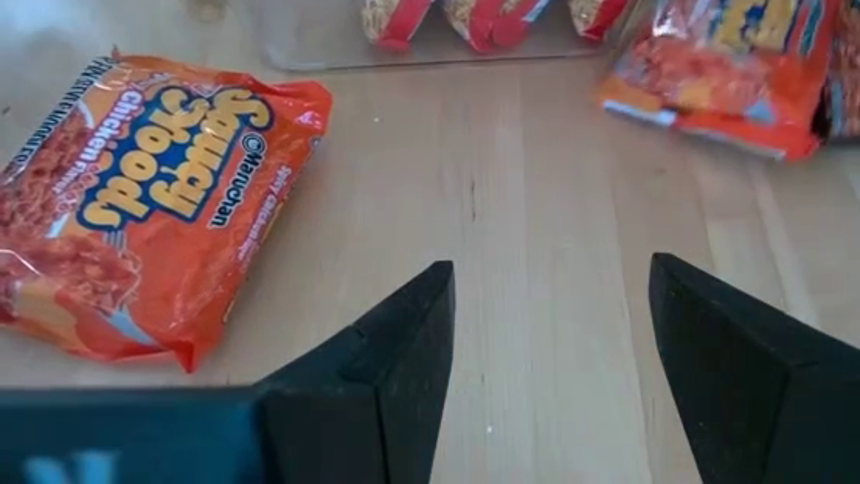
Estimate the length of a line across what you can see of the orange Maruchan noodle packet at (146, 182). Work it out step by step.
Real size ≈ 13.9 cm
Edges: (63, 346), (205, 69)
Size in pixels = √((205 - 63)² + (346 - 69)²) = 311 px
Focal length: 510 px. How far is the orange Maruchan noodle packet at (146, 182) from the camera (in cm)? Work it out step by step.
Depth = focal length × real size / size in pixels = 510 × 13.9 / 311 = 22.8 cm
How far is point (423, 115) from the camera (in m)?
0.287
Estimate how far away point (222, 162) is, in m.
0.228
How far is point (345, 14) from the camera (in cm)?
29.5
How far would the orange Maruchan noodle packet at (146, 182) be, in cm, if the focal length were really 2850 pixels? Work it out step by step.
Depth = focal length × real size / size in pixels = 2850 × 13.9 / 311 = 127.4 cm
